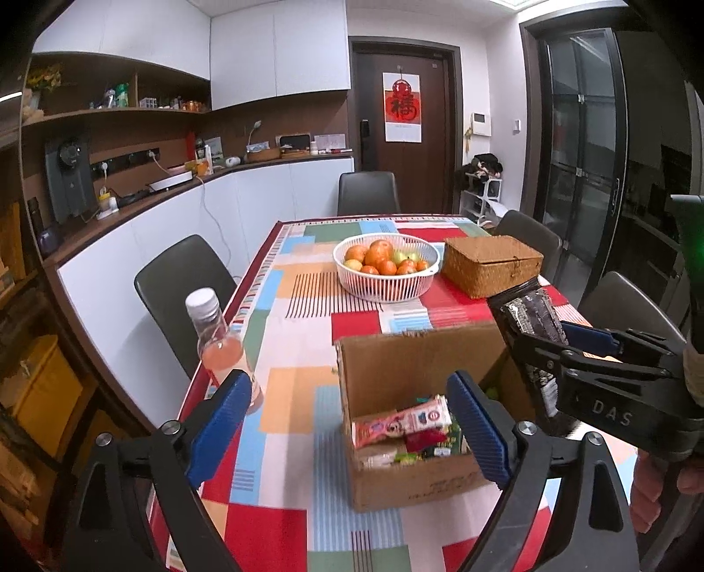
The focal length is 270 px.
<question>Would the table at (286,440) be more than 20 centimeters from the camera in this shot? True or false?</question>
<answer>true</answer>
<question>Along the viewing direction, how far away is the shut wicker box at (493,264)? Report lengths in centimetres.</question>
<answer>about 54.7 centimeters</answer>
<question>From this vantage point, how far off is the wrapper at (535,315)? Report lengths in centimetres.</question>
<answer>about 15.8 centimeters</answer>
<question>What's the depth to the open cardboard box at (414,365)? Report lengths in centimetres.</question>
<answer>about 30.5 centimeters</answer>
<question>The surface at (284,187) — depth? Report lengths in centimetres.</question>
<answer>about 183.4 centimeters</answer>
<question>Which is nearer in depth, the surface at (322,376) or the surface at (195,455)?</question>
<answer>the surface at (195,455)</answer>
